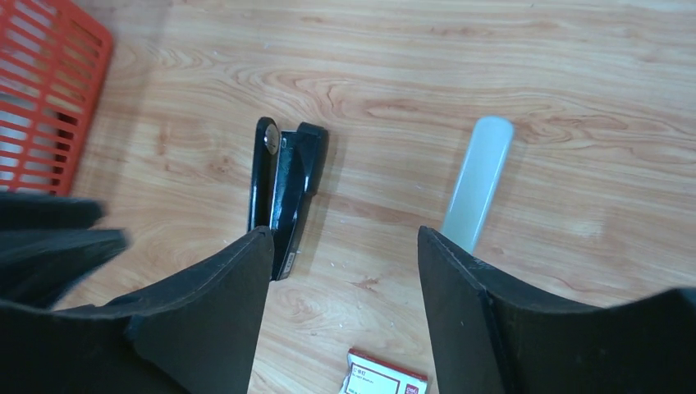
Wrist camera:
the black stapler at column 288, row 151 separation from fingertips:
0.19 meters
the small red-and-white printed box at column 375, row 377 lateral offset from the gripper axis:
Right 0.03 meters
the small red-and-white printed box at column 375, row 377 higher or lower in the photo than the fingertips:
Lower
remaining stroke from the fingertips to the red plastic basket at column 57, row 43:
0.28 meters
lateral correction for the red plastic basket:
Left 0.31 meters
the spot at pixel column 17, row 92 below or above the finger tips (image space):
Above
